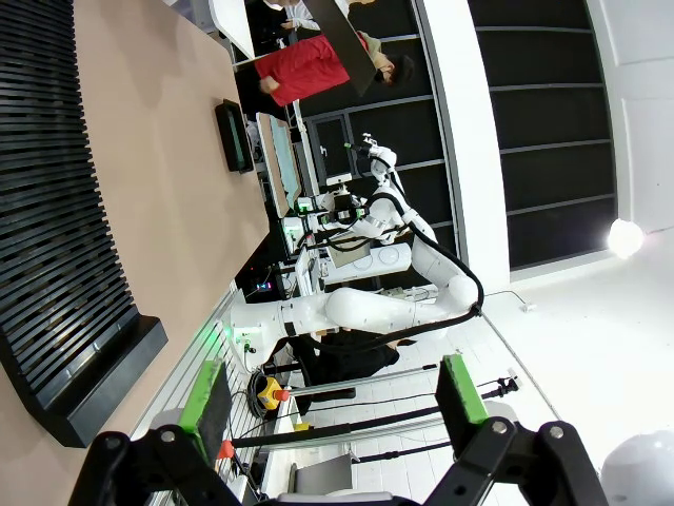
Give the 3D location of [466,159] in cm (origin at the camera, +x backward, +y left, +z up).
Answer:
(-452.5, -163.4, 124.9)

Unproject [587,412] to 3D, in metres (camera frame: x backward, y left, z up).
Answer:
(-2.625, -2.180, -1.339)

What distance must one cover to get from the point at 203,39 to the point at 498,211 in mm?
4667

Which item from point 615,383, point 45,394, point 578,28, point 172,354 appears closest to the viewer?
point 45,394

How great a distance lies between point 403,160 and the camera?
15.798ft

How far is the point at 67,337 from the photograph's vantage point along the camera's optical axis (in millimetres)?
256

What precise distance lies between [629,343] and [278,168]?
389.4cm

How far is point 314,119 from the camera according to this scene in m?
4.62

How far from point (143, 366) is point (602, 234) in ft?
21.14

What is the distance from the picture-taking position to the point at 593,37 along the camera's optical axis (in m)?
3.92

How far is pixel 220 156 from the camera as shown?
2.716 ft

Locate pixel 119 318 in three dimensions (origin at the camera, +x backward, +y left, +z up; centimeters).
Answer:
(-33.4, 21.5, -6.0)

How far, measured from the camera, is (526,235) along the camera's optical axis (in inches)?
198.66

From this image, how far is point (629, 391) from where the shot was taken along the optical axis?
2.62 metres

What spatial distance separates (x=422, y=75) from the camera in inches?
172.82

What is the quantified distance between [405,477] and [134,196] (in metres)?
3.17

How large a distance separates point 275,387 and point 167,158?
0.80 meters

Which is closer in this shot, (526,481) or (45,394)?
(526,481)

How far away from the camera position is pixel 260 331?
1.06m

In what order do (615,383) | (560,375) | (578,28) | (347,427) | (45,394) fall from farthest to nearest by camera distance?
(578,28)
(560,375)
(615,383)
(347,427)
(45,394)

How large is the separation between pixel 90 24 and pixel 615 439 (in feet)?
11.97

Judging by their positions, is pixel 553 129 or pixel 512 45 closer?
pixel 512 45

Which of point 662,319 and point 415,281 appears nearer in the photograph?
point 662,319
